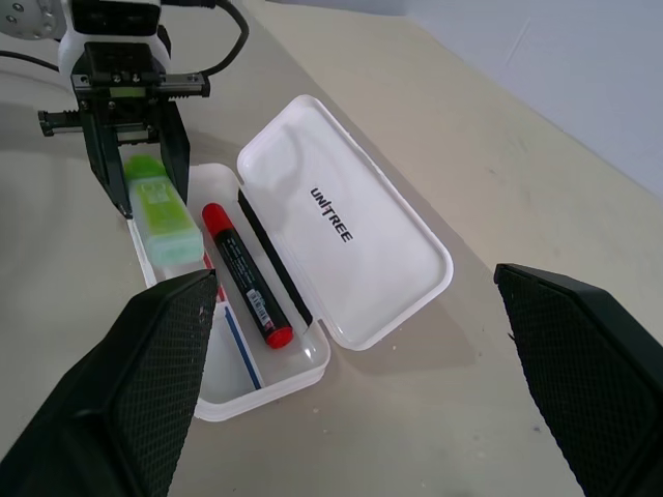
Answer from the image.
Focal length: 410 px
Judging by the image, how wide do you think the red marker at (272, 323) is? Tell me briefly.
Answer: 1.7 centimeters, roughly.
In this image, is the green marker at (171, 237) narrower than 1.2 centimeters? Reply YES or NO.
Answer: NO
